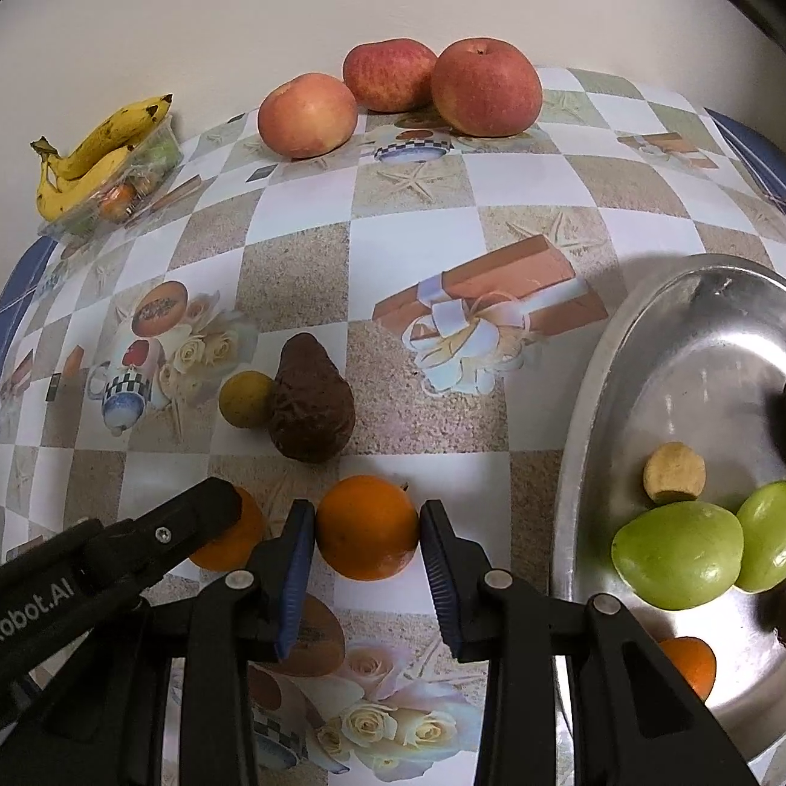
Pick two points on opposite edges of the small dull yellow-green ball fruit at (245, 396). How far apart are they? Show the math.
Physical span ≈ 2.4 cm
Edge pixels: (242, 428), (248, 370)
Span in pixels = √((248 - 242)² + (428 - 370)²) = 58 px
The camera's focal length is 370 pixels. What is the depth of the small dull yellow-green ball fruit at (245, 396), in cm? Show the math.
Distance from the camera = focal length × physical span / span in pixels = 370 × 2.4 / 58 = 15.3 cm
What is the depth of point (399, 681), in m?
0.113
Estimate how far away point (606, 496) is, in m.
0.109
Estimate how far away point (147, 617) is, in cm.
6.3
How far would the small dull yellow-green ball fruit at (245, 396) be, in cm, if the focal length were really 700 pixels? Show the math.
Distance from the camera = focal length × physical span / span in pixels = 700 × 2.4 / 58 = 29.0 cm
